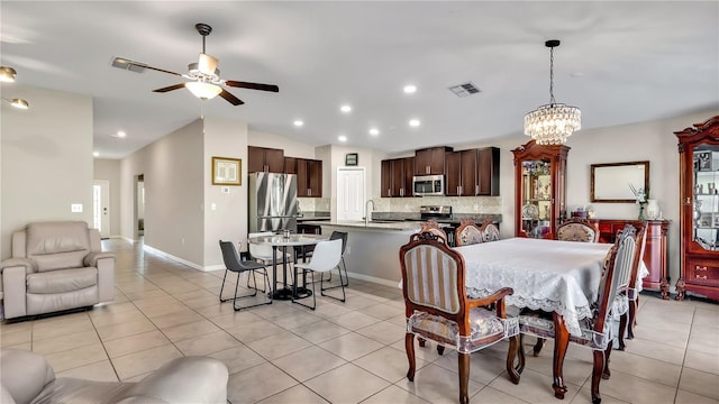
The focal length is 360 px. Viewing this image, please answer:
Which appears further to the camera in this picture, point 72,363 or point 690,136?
point 690,136

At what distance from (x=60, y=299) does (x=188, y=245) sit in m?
2.84

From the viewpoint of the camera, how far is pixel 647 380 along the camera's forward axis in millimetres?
2395

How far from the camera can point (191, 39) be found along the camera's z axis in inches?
120

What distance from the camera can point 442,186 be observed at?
7277 mm

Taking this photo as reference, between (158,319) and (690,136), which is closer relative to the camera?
(158,319)

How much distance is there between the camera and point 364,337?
10.4 feet

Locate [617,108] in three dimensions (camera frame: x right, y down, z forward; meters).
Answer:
(3.28, -1.19, 4.54)

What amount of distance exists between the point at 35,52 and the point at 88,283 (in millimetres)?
2336

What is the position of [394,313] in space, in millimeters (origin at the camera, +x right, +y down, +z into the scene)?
(378, 1194, 3814)

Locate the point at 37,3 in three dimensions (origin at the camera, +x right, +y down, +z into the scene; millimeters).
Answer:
(-2308, -1422, 2561)

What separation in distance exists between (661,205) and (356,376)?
501cm

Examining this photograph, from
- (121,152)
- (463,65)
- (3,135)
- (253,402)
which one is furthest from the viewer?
(121,152)

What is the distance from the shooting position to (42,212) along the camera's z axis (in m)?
4.39

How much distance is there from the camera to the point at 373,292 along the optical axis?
15.3ft

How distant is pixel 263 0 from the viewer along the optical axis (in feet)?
8.07

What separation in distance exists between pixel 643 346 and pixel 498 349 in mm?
1221

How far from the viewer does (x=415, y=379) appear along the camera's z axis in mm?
2416

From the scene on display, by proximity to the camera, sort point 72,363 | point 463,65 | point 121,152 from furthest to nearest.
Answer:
1. point 121,152
2. point 463,65
3. point 72,363

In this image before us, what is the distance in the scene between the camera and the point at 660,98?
415 centimetres

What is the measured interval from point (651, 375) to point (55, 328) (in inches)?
197

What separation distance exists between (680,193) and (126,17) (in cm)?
618

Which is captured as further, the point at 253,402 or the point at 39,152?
the point at 39,152
